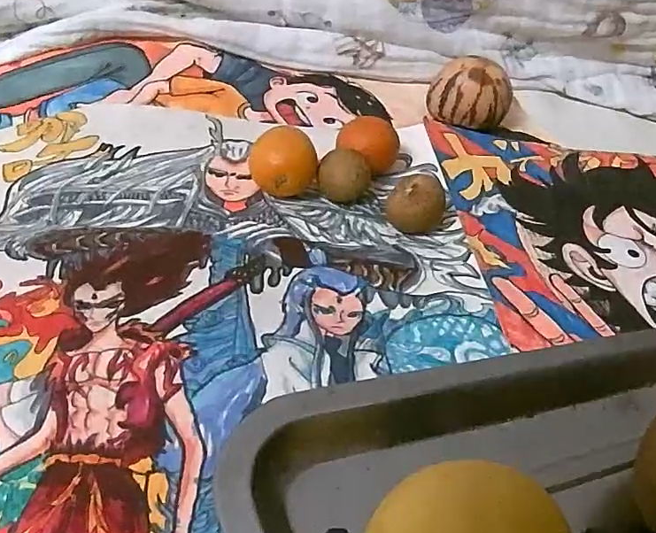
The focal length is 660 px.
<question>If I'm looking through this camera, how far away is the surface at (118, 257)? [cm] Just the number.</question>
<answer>26.5</answer>
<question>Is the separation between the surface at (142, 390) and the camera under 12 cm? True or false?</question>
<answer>False.</answer>
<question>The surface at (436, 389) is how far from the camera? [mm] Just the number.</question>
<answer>220</answer>
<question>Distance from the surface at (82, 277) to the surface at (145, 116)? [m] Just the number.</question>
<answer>0.138</answer>
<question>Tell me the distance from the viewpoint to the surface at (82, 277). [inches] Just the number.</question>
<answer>9.8</answer>
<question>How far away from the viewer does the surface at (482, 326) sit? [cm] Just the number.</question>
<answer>26.8</answer>
